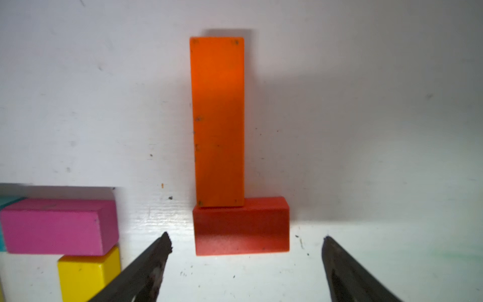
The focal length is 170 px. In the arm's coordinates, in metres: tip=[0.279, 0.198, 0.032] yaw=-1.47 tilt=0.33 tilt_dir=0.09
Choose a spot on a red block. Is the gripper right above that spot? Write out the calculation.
Red block: pixel (241, 226)
Spot straight below the gripper: (241, 233)
Error right in the picture ≈ -0.001 m
Error up in the picture ≈ 0.004 m
Picture right, in the arm's axes = (cos(yaw), sin(yaw)) = (cos(-1.47), sin(-1.47)) = (0.101, -0.995)
Picture up, in the arm's axes = (-sin(yaw), cos(yaw)) = (0.995, 0.101)
Move = error right × picture right + error up × picture up = -0.001 × (0.101, -0.995) + 0.004 × (0.995, 0.101) = (0.004, 0.001) m
Goal = tip + move = (0.279, 0.198) + (0.004, 0.001) = (0.283, 0.199) m
Distance to move = √(0.004² + 0.001²) = 0.004 m
Lined up (within 0.02 m)? 0.004 < 0.02, so yes
